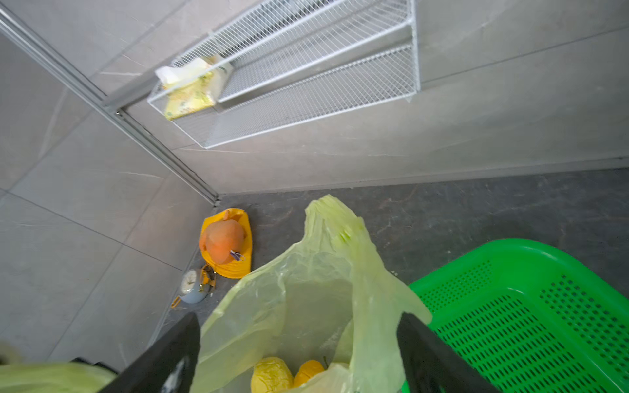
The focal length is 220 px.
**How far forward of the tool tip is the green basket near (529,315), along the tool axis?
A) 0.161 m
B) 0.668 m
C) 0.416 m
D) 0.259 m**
A

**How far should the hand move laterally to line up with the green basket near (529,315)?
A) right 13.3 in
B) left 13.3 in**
A

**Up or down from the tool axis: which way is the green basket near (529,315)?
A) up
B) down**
B

